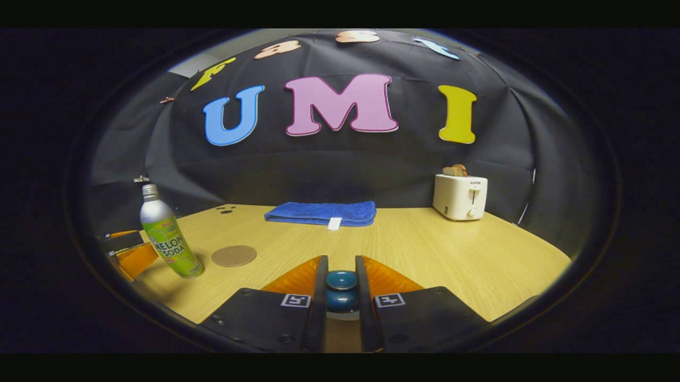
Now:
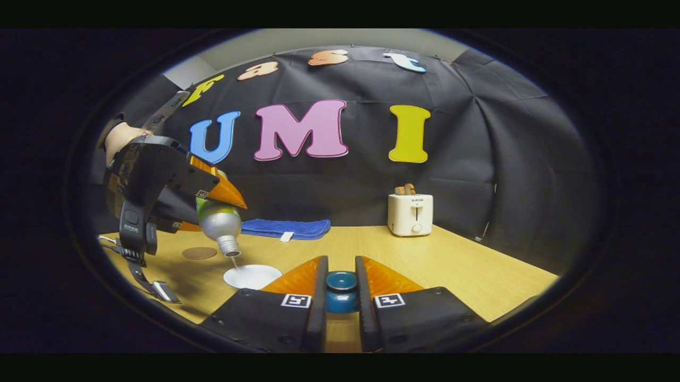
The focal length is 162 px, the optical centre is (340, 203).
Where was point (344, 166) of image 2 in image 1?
[391, 143]
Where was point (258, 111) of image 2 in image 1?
[287, 84]
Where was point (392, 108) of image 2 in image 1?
[440, 87]
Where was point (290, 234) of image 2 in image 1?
[338, 221]
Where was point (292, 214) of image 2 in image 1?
[330, 195]
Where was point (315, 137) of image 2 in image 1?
[360, 110]
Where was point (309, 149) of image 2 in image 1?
[354, 123]
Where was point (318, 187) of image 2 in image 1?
[364, 165]
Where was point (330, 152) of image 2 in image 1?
[378, 126]
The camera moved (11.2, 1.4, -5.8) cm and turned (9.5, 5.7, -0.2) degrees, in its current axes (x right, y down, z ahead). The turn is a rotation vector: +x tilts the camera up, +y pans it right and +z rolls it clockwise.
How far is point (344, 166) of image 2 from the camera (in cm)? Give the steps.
Match in image 1: (391, 143)
Lens distortion: too large to triangulate
Estimated depth: about 58.0 cm
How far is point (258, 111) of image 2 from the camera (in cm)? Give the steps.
Match in image 1: (287, 84)
Lens distortion: too large to triangulate
Estimated depth: about 47.9 cm
